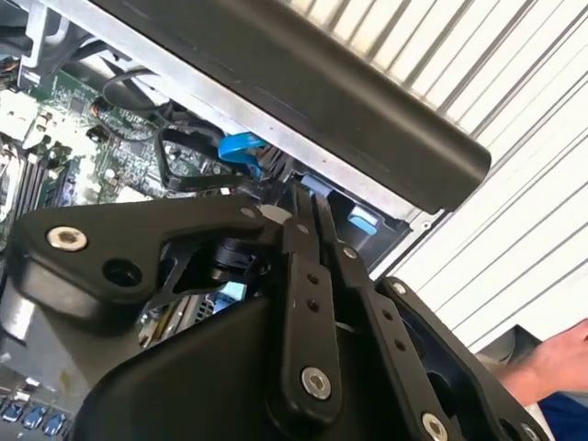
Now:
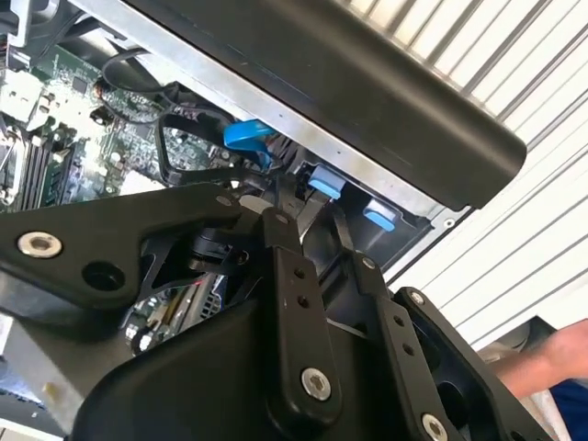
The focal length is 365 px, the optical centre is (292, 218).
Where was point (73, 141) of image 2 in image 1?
[68, 158]
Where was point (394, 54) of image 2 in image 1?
[375, 76]
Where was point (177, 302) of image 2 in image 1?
[169, 316]
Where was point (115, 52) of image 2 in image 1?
[112, 75]
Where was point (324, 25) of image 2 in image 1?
[309, 48]
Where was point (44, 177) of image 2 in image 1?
[39, 194]
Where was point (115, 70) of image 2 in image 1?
[112, 90]
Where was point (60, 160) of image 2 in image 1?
[55, 176]
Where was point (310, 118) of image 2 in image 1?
[298, 130]
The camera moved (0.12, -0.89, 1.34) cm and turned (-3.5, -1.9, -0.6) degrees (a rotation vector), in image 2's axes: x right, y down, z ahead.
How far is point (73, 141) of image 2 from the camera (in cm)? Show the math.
In image 1: (68, 158)
Lens distortion: small
Without the rotation = (68, 158) rotated by (3.5, 1.9, 0.6) degrees = (83, 134)
Parallax in x = 83 - 73 = 10 px
Pixels from centre = 83 - 292 = -209 px
Depth = (focal length × move right - pixels from centre × move ahead) / parallax = (365 × 0.12 - (-209) × 1.34) / 10 = (43.8 - (-280.06)) / 10 = 323.86 / 10 = 32.4 cm
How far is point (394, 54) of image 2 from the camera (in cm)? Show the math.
In image 1: (375, 76)
Lens distortion: small
Without the rotation = (375, 76) rotated by (3.5, 1.9, 0.6) degrees = (392, 49)
Parallax in y = 49 - 54 = -5 px, too small to triangulate
Estimated depth ≈ 13.5 cm
